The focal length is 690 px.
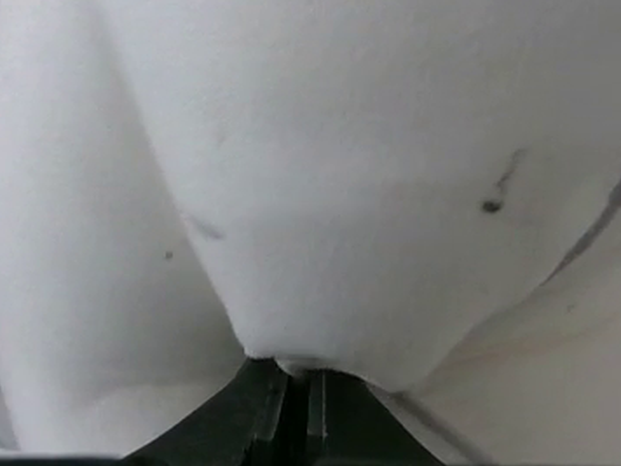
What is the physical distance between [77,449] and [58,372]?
18 millimetres

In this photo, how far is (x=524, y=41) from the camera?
0.316 ft

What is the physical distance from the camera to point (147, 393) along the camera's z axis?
0.478 ft

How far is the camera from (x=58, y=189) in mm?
130

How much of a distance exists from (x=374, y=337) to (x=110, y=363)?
6.0cm

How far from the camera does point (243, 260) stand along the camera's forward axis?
114 mm

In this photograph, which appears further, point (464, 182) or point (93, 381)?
point (93, 381)

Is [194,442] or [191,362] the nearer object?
[194,442]

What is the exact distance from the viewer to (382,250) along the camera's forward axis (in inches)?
4.31

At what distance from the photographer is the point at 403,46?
96 millimetres

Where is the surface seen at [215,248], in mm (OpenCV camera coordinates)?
(-16, 3, 115)

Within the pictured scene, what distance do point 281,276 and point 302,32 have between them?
39mm

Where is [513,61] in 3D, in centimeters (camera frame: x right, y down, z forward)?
(2.9, -2.4, 9.7)

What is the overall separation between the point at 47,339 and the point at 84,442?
2.5cm

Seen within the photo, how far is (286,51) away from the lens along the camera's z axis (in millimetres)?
98

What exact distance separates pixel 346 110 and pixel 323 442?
0.05 meters

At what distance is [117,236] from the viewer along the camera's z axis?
5.15 inches

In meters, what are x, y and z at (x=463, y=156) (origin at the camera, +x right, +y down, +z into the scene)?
(0.023, -0.012, 0.103)

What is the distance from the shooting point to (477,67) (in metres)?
0.10

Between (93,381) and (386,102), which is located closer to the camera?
(386,102)
